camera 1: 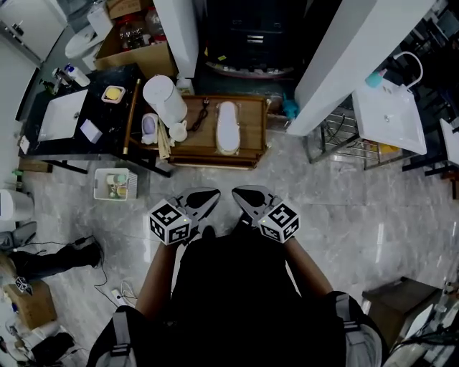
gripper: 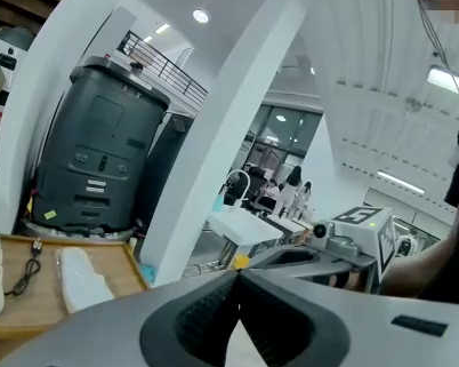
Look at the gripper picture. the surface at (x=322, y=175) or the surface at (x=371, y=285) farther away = surface at (x=322, y=175)
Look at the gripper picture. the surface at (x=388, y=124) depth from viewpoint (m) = 2.10
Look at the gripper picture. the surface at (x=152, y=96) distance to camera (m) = 0.88
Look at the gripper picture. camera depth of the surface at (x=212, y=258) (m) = 1.53
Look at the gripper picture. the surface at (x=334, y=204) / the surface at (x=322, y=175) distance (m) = 0.98
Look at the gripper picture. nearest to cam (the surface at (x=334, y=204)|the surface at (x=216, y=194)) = surface at (x=216, y=194)
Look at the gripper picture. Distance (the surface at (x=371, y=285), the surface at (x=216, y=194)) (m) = 0.91
